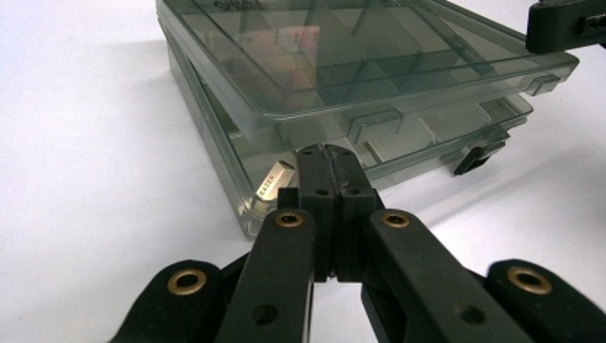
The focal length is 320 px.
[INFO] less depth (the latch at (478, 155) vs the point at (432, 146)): the point at (432, 146)
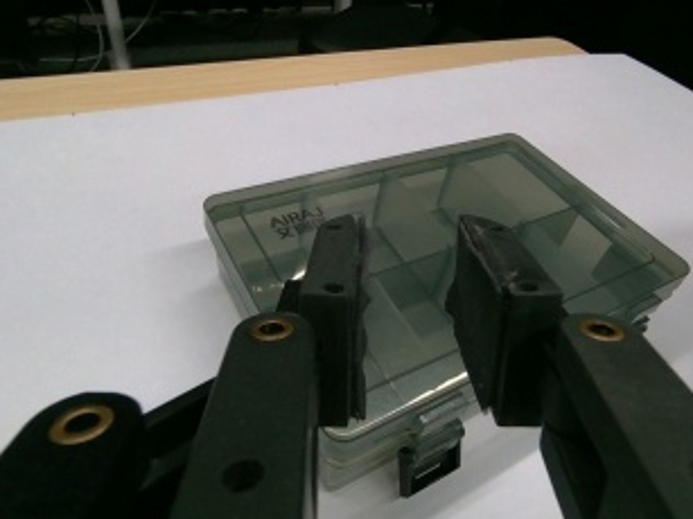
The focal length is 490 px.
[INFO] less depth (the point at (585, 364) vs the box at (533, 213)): the point at (585, 364)
